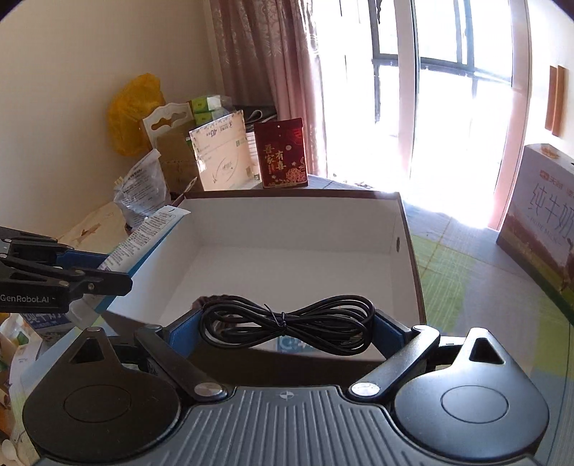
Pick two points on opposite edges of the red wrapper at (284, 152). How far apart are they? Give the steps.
Real span ~ 9.5 cm
Endpoints: (258, 155), (304, 151)
Span in the image = sqrt((304 - 258)**2 + (155 - 151)**2) = 46 px
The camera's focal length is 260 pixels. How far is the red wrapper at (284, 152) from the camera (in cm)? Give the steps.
Depth = focal length * real span / span in the image = 260 * 9.5 / 46 = 53.7 cm
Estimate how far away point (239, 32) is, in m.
1.258
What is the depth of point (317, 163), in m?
1.602
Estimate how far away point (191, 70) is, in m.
1.440
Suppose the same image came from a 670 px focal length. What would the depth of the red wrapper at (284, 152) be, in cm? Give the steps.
Depth = focal length * real span / span in the image = 670 * 9.5 / 46 = 138.4 cm
